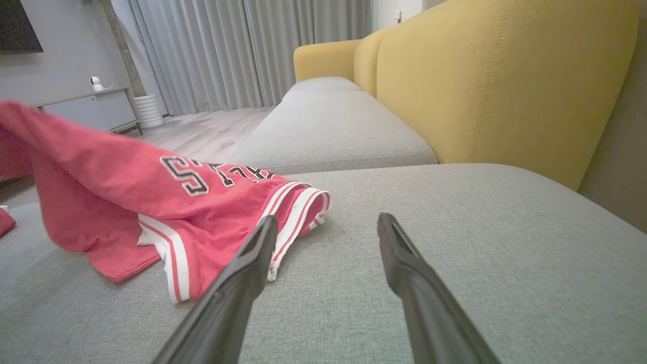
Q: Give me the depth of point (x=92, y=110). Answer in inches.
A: Approximately 80.9 inches
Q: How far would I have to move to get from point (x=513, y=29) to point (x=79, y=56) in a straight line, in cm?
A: Approximately 340.1 centimeters
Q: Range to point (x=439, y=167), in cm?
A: Approximately 42.6 centimeters
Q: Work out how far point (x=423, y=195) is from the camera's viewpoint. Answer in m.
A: Approximately 0.328 meters
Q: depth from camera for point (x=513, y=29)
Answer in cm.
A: Approximately 41.7 centimeters
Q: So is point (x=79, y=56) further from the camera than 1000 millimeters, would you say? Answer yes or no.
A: Yes
